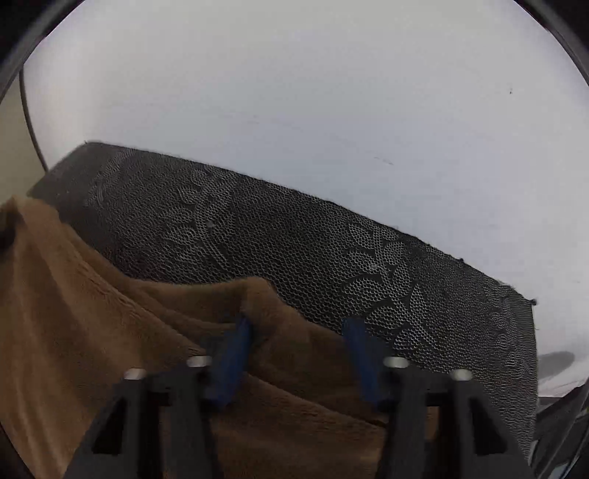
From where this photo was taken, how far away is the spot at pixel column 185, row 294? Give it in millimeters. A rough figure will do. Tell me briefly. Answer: About 114 mm.
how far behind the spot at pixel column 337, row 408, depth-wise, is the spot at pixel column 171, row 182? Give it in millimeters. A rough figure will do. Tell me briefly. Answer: Roughly 82 mm farther from the camera.
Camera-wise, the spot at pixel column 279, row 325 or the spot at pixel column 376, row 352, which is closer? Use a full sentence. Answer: The spot at pixel column 376, row 352 is the nearer one.
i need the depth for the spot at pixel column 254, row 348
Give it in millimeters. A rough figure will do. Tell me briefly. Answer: Maybe 102 mm.
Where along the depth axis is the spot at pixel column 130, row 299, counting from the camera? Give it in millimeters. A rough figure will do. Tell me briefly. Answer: Around 102 mm.
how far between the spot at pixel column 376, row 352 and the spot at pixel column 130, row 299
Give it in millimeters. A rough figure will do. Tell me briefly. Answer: Somewhere around 129 mm.
